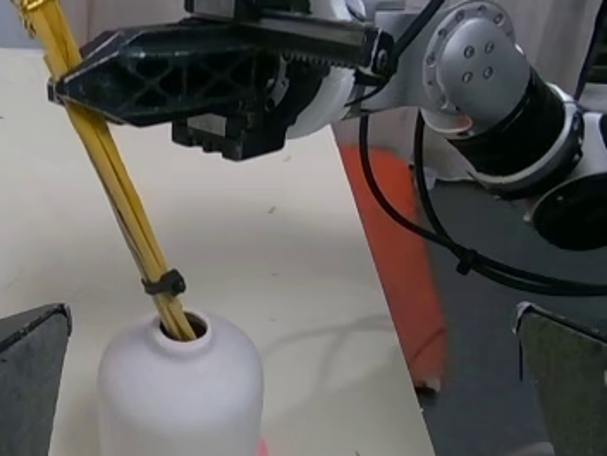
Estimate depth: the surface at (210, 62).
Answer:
0.222 m or so.
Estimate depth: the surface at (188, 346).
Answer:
0.253 m or so.
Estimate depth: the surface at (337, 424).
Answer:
0.343 m or so.
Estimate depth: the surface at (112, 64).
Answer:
0.196 m or so.
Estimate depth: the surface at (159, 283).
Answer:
0.241 m or so.
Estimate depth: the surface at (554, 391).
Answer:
0.096 m or so.
